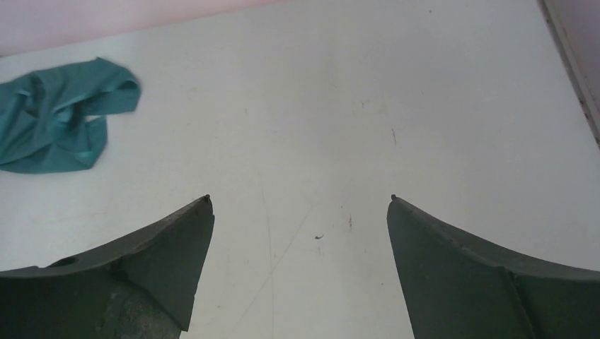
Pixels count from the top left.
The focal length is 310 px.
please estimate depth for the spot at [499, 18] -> 48.0 cm.
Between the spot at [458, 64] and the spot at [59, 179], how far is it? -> 69.9 cm.
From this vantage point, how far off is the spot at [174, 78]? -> 56.9 cm.
